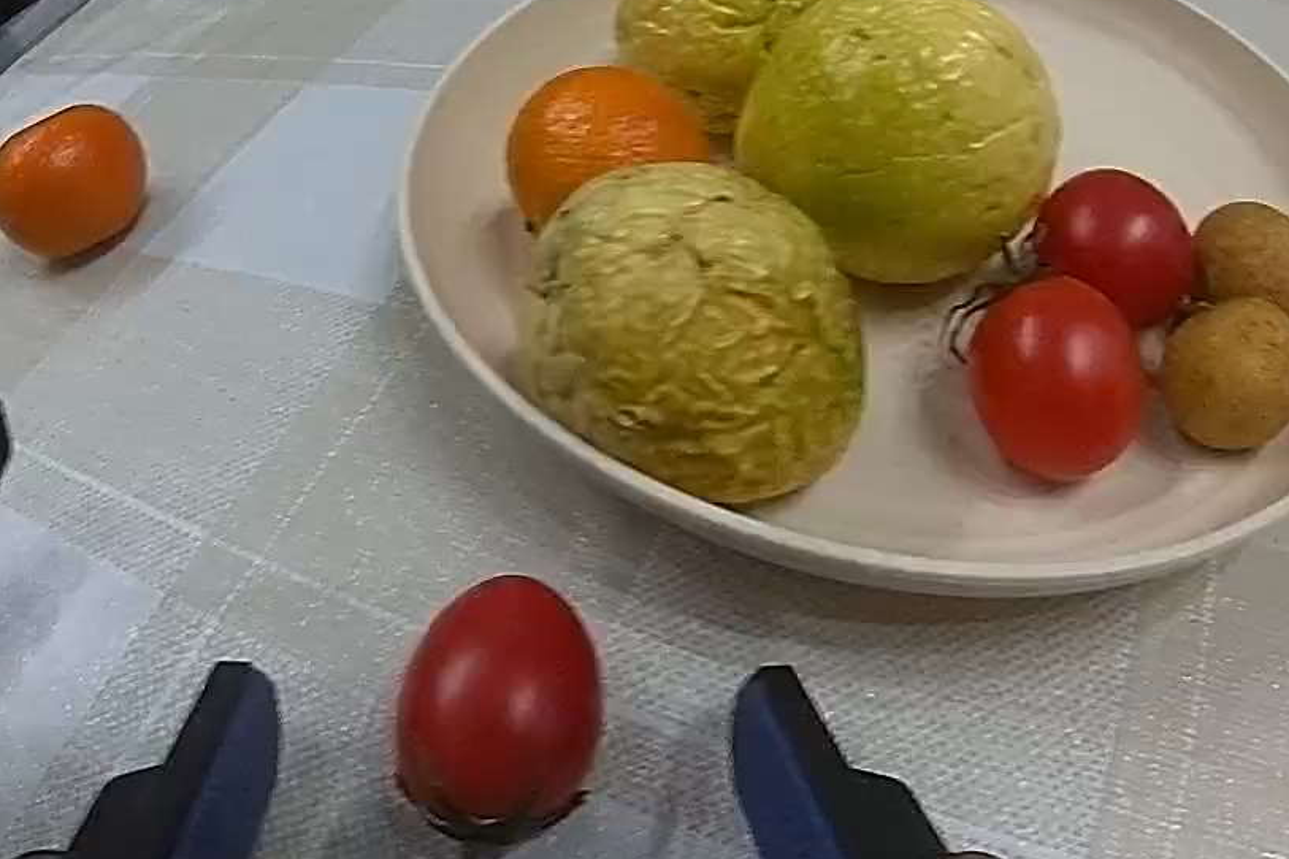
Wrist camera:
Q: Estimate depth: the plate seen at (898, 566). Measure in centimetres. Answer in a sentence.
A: From the lens, the plate seen at (898, 566) is about 11.4 centimetres away.
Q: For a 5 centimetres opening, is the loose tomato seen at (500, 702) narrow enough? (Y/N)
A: Y
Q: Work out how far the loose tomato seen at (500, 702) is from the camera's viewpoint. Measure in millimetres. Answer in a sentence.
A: In camera coordinates, the loose tomato seen at (500, 702) has a depth of 119 millimetres.
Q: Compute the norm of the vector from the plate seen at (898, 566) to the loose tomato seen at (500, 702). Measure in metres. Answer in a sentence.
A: The distance of the plate seen at (898, 566) from the loose tomato seen at (500, 702) is about 0.053 metres.
